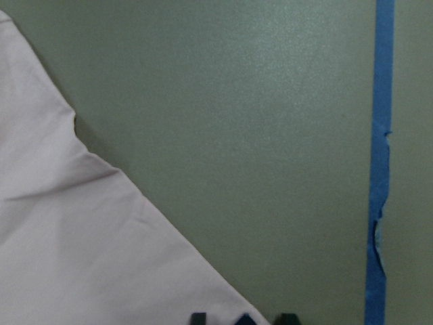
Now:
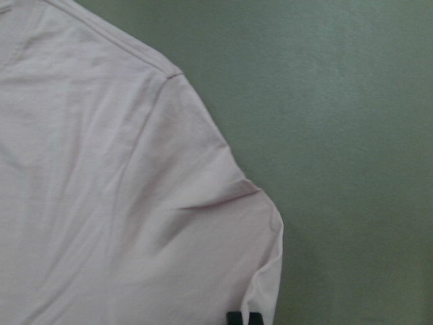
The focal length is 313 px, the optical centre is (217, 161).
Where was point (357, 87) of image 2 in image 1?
[236, 27]
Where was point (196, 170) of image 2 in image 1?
[31, 146]
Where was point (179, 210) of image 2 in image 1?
[7, 201]
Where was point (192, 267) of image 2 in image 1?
[29, 275]
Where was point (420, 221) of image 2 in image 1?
[316, 189]
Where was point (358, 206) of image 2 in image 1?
[240, 178]
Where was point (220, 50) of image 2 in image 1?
out of view
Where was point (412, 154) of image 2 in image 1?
[304, 107]
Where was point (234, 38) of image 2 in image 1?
out of view
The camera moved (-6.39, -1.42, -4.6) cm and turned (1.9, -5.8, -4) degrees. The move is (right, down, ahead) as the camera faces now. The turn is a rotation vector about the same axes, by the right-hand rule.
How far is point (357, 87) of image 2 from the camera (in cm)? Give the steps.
Match in image 1: (236, 27)
Lens distortion: small
With the camera's turn undone = (236, 27) rotated by (-1.9, 5.8, 4) degrees = (277, 40)
Shift in x = 277 - 357 = -80 px
Pixels from centre = 277 - 217 = 60 px
Depth = (focal length × move right - pixels from centre × move ahead) / shift = (313 × (-6.39) - 60 × (-4.6)) / (-80) = (-2000.07 - (-276)) / (-80) = -1724.07 / (-80) = 21.6 cm
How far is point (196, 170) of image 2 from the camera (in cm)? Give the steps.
Match in image 1: (31, 146)
Lens distortion: small
With the camera's turn undone = (31, 146) rotated by (-1.9, 5.8, 4) degrees = (73, 146)
Shift in x = 73 - 196 = -123 px
Pixels from centre = 73 - 217 = -144 px
Depth = (focal length × move right - pixels from centre × move ahead) / shift = (313 × (-6.39) - (-144) × (-4.6)) / (-123) = (-2000.07 - 662.4) / (-123) = -2662.47 / (-123) = 21.6 cm
